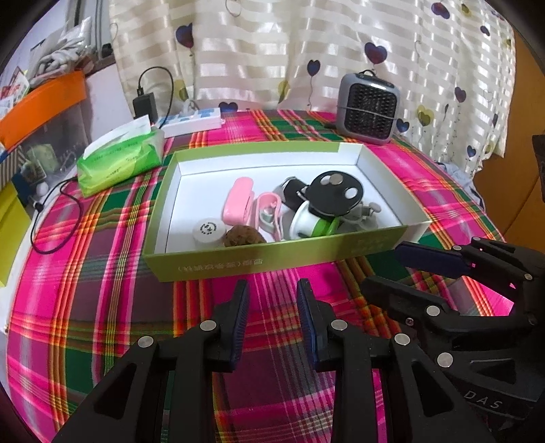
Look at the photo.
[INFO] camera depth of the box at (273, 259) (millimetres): 142
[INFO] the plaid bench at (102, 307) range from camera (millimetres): 121
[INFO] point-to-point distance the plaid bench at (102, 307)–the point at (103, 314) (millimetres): 7
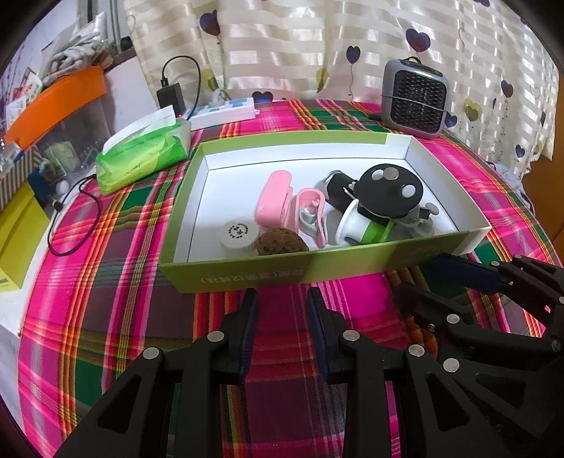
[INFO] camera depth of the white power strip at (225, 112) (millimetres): 317
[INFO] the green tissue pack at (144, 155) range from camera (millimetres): 217
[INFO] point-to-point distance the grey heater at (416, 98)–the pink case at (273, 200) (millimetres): 310
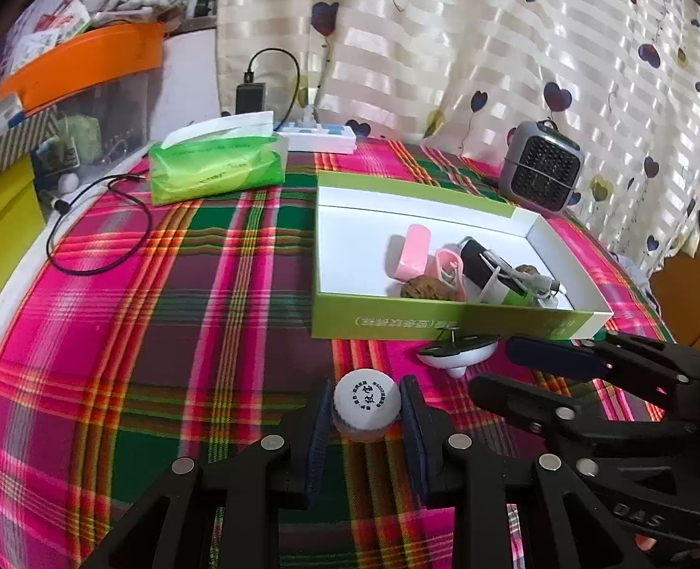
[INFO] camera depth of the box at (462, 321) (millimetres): 160
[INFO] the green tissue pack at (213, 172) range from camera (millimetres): 246
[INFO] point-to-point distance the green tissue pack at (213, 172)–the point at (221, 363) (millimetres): 189
